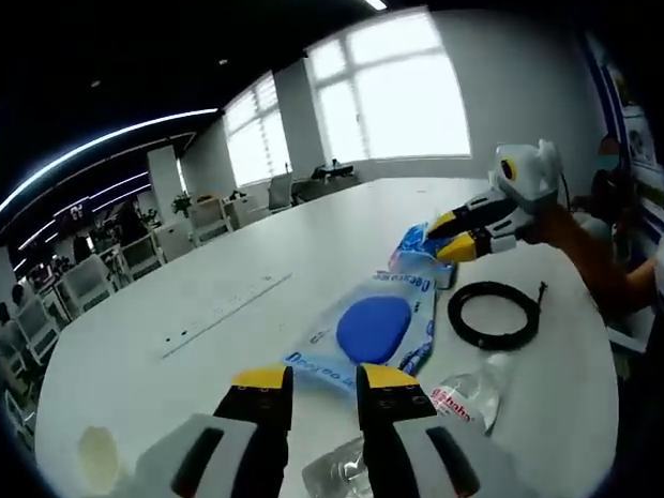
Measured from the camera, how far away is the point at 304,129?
264.6cm

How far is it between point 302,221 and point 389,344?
0.678 meters

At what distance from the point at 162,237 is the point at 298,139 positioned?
214.1cm

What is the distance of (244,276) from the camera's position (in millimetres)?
471

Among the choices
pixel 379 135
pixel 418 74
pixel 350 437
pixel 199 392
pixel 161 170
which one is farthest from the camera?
pixel 161 170

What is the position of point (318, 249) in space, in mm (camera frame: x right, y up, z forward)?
(-32, 0, 548)

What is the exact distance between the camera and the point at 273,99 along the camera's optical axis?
280.3cm

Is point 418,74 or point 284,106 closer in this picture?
point 418,74

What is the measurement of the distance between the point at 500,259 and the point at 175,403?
565 mm

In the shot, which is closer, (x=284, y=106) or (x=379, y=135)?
(x=379, y=135)

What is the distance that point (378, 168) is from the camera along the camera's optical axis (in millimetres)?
2328

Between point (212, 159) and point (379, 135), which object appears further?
point (212, 159)

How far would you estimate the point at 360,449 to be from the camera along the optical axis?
92mm

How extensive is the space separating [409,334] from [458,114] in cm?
218.8

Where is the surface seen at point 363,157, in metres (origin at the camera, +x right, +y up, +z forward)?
(0.355, 1.026, 2.401)

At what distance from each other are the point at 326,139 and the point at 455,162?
1.540 m

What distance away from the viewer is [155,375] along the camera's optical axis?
0.213m

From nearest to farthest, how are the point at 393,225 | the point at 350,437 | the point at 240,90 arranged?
the point at 350,437 < the point at 393,225 < the point at 240,90

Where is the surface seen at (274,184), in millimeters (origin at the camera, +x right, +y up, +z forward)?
(-704, 798, 2674)

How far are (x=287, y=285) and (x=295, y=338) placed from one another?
5.83 inches

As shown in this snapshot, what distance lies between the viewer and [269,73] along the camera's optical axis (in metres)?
2.622

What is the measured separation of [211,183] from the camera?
4504 millimetres

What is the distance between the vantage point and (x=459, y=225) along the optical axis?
0.266 metres
